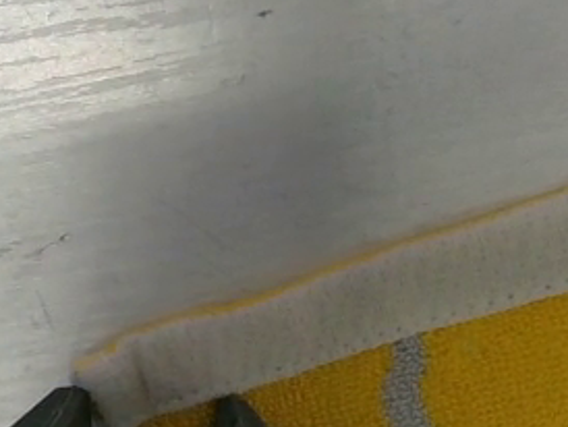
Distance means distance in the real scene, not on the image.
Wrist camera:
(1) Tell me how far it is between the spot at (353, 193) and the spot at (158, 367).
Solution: approx. 1.8 inches
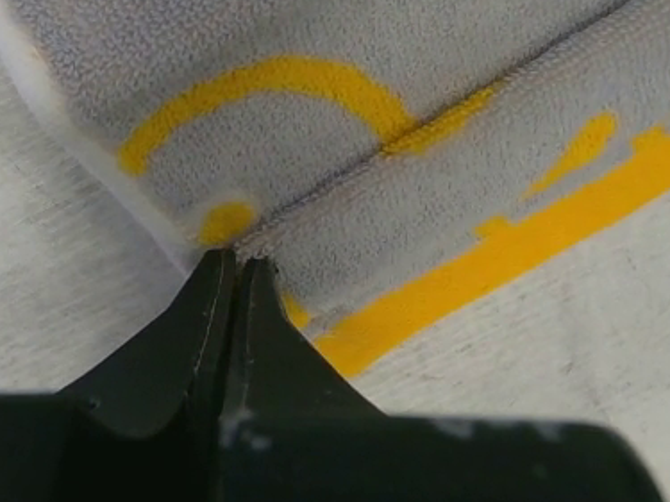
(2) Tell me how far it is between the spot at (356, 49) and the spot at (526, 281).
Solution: approx. 3.6 inches
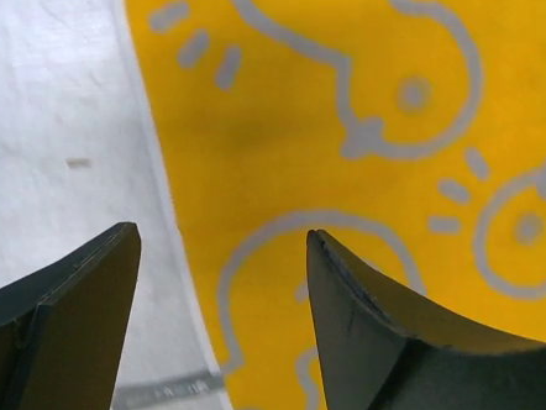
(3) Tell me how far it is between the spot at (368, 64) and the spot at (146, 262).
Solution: approx. 6.2 inches
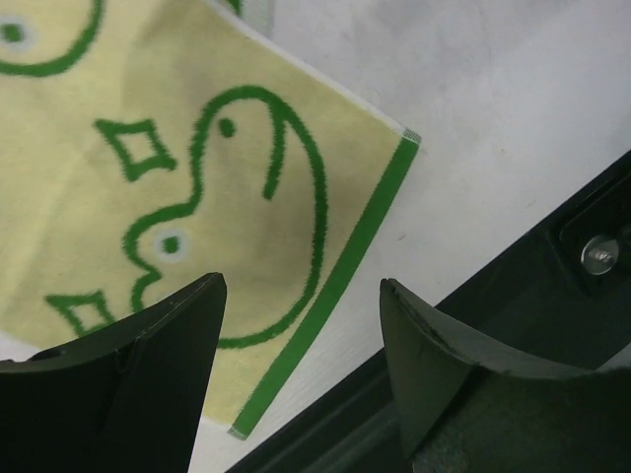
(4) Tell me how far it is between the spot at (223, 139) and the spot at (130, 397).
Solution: approx. 7.3 inches
